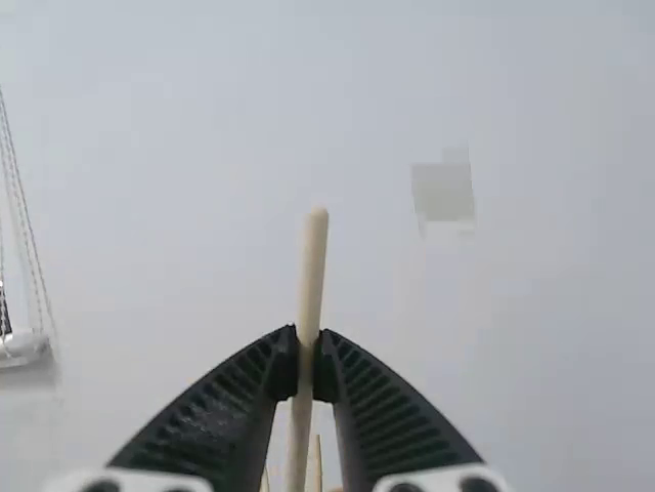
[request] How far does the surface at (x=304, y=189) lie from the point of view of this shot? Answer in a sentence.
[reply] The surface at (x=304, y=189) appears at a camera distance of 50.6 cm.
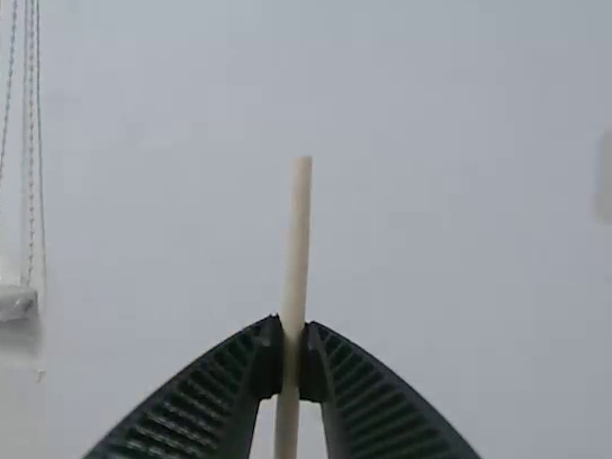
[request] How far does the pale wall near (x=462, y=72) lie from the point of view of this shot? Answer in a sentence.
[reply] The pale wall near (x=462, y=72) appears at a camera distance of 33.8 cm.
